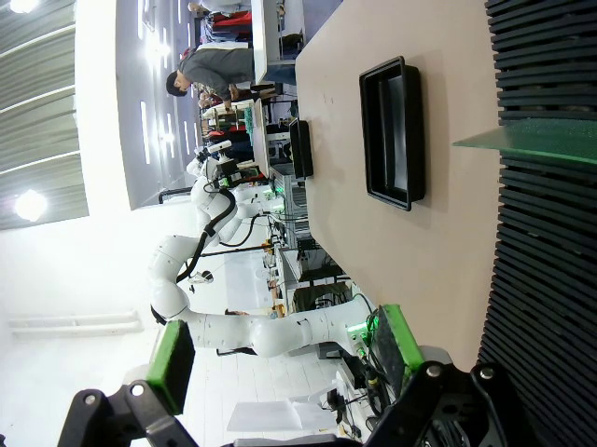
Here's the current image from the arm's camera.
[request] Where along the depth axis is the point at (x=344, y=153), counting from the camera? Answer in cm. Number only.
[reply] 69.1
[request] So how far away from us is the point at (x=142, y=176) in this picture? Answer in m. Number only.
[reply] 4.410
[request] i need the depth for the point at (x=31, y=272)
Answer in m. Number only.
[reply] 3.648
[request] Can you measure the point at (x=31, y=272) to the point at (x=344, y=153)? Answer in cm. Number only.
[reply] 491.6
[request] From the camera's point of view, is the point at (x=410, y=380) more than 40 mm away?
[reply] Yes.
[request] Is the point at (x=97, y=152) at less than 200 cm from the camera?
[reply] No.
